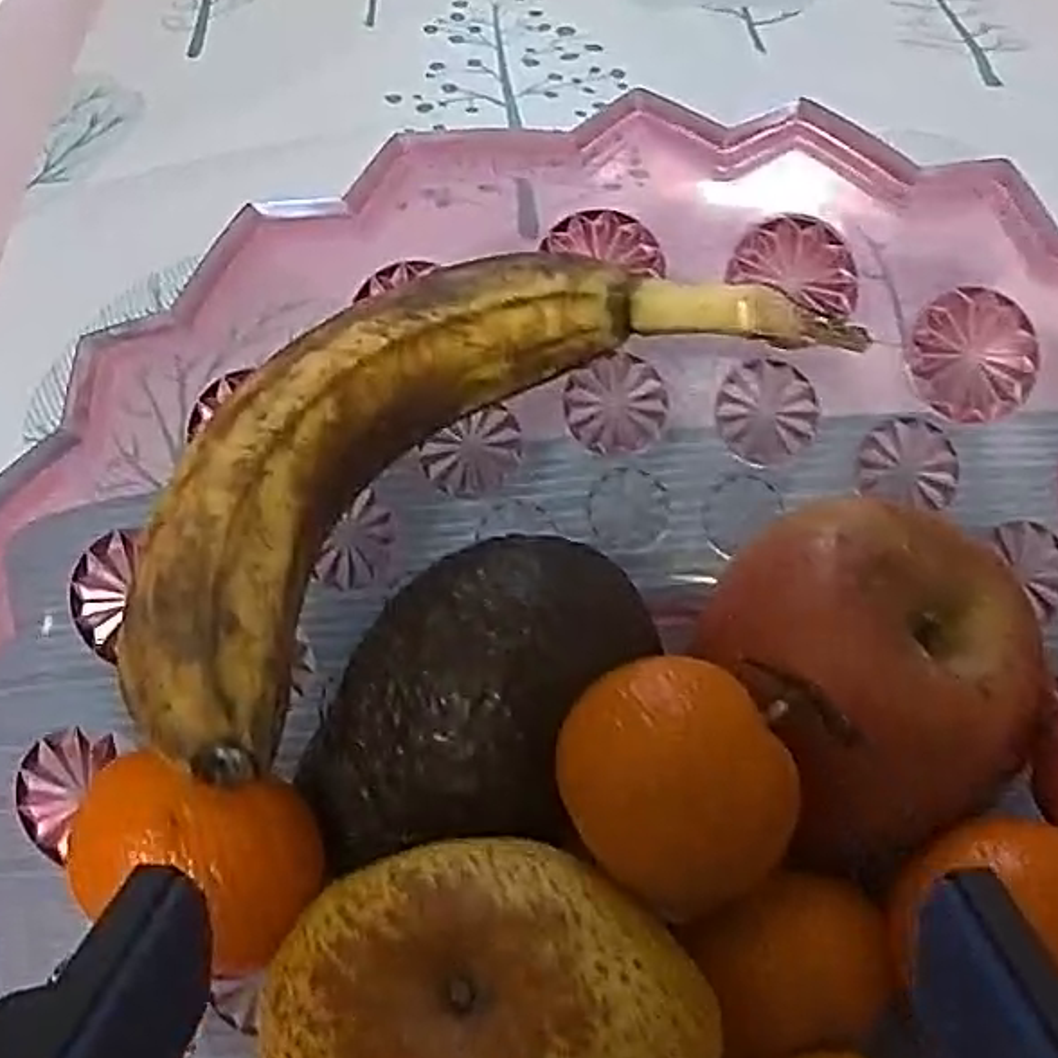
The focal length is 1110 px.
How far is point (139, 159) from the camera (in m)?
0.346
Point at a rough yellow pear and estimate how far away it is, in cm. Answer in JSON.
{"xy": [483, 1039], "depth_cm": 14.4}
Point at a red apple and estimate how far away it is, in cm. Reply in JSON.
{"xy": [889, 661], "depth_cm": 17.6}
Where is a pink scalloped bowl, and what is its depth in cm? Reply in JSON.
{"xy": [376, 222], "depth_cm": 23.3}
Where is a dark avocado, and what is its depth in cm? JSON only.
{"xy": [465, 688], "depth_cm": 19.0}
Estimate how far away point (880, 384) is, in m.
0.235
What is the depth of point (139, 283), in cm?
31.7
